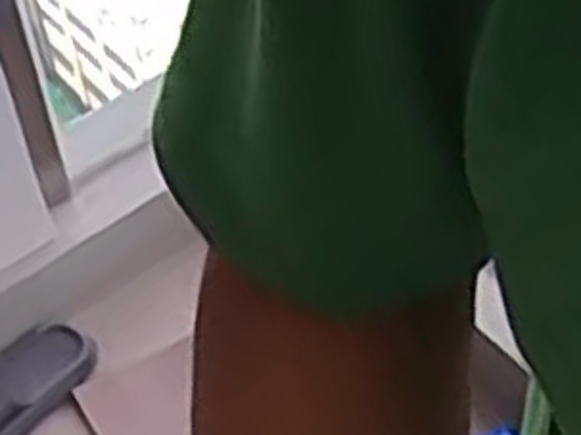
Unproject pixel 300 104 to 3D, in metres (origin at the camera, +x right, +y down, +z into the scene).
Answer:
(0.002, -0.028, 0.330)

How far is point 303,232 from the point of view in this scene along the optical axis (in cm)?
36.3

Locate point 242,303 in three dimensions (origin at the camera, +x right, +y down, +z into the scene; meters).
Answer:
(-0.016, 0.029, 0.436)

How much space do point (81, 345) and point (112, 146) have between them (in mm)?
256

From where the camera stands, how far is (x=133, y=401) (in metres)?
1.569

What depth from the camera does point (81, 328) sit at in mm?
1589

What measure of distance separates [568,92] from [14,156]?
4.547ft

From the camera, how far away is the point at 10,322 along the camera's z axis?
1581mm

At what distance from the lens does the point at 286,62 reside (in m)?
0.325

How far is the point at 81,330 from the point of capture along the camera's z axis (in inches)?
62.56

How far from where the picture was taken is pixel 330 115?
32.8cm

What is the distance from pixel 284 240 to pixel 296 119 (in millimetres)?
46

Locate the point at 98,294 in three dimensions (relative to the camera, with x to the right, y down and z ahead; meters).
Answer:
(-0.237, 0.095, 1.611)

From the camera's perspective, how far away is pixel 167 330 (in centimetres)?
160.8

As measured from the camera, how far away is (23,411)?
1537 millimetres

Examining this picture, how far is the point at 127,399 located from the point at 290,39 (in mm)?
1293
